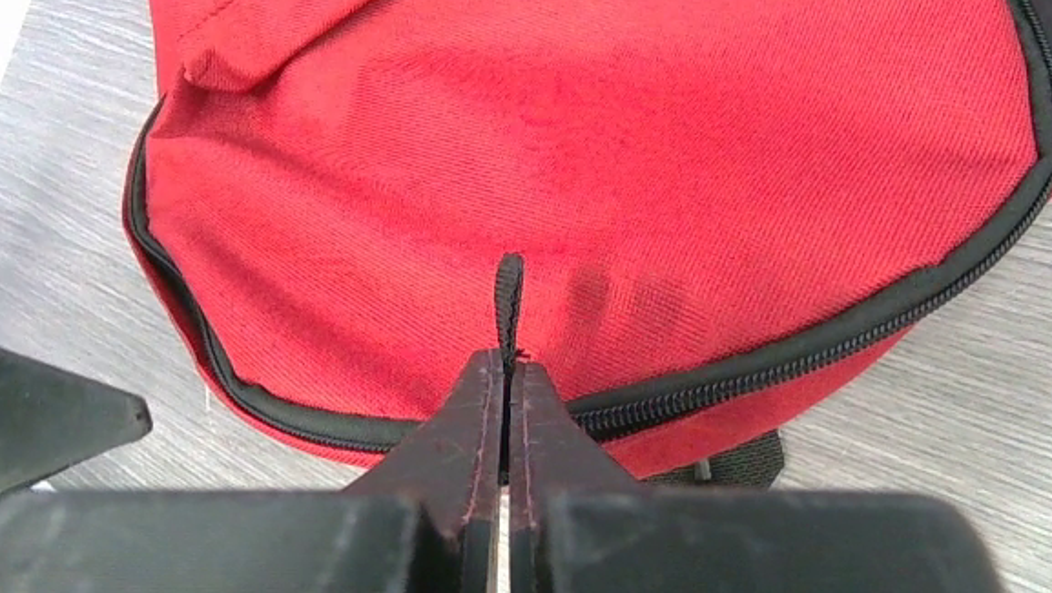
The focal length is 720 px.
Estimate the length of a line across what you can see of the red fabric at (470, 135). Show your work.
Actual size: about 27.6 cm
Edge pixels: (152, 135), (1031, 135)
Size in the image = 1031 - 152 = 879 px
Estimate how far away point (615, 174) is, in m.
0.199
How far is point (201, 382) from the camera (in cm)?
36.9
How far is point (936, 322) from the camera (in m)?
0.223
